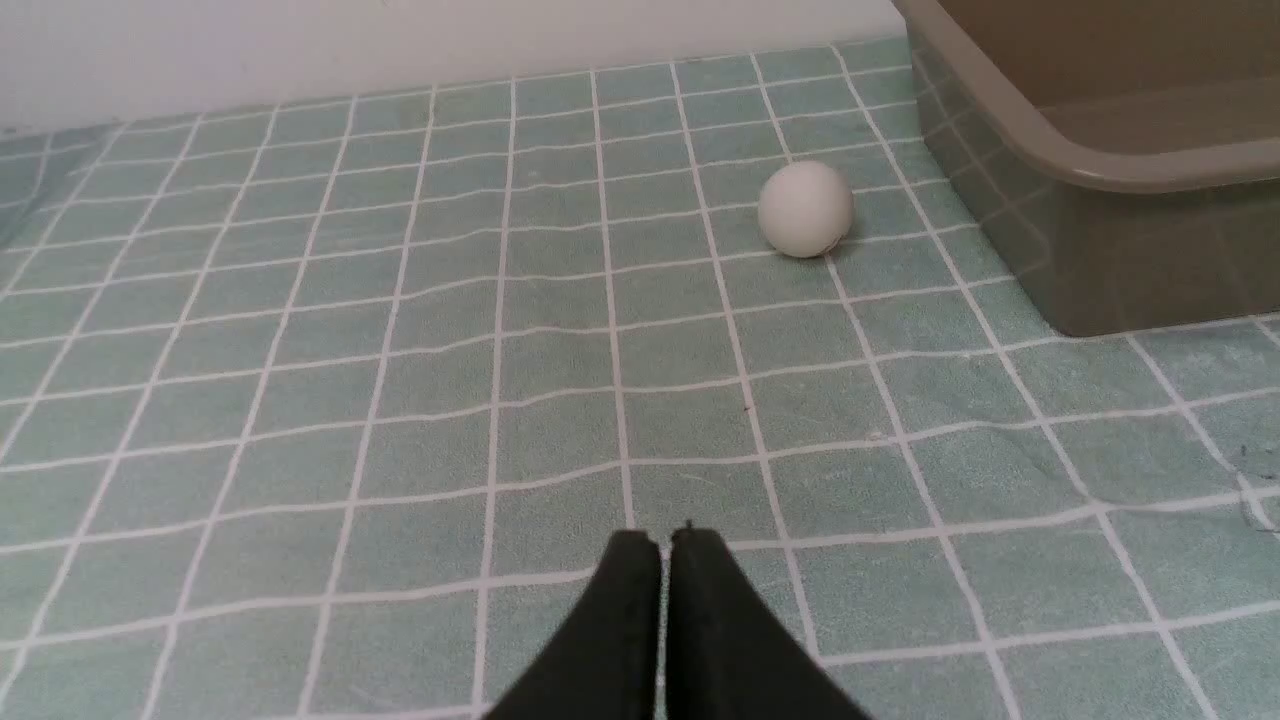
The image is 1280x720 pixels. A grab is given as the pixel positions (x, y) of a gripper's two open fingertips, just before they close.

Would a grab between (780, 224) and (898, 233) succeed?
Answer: No

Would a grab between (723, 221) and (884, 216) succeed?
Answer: Yes

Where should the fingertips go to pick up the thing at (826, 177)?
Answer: [[724, 237], [888, 229]]

